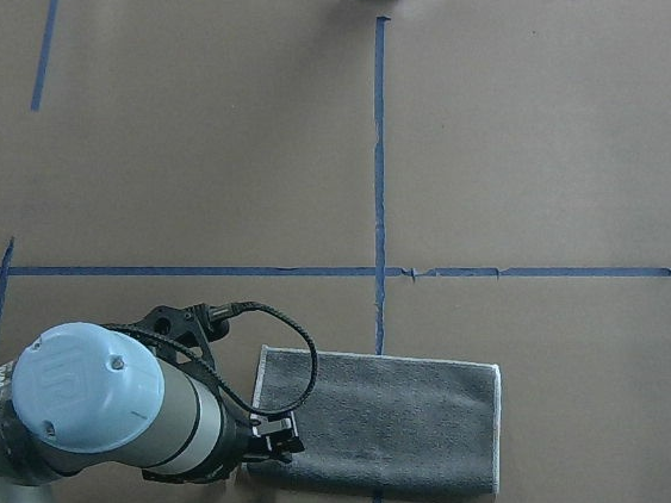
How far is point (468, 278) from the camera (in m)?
0.896
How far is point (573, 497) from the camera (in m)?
0.814
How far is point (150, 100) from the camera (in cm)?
97.6
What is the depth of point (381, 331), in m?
0.870
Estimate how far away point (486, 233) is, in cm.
91.7
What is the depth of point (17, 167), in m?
0.937
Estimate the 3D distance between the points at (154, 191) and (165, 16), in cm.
25.3
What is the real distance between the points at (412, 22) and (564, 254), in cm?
36.2
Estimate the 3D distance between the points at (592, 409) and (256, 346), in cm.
35.0
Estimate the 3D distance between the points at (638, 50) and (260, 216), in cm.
49.8
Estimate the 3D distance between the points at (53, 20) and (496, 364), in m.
0.688
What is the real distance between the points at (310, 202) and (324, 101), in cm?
13.6
